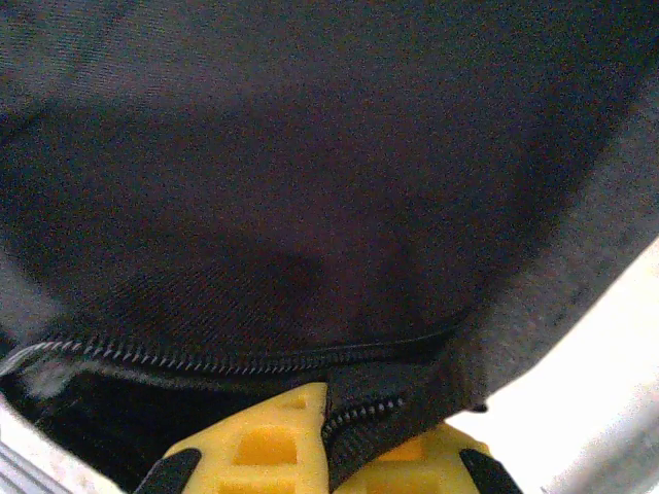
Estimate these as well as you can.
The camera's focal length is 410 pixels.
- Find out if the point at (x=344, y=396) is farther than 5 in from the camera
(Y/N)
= N.
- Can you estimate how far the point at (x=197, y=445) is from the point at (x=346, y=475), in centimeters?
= 2.5
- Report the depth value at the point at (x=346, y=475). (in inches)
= 2.3
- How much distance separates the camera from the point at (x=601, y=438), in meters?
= 0.176
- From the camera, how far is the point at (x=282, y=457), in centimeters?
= 7.2
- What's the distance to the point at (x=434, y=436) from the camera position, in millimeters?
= 68
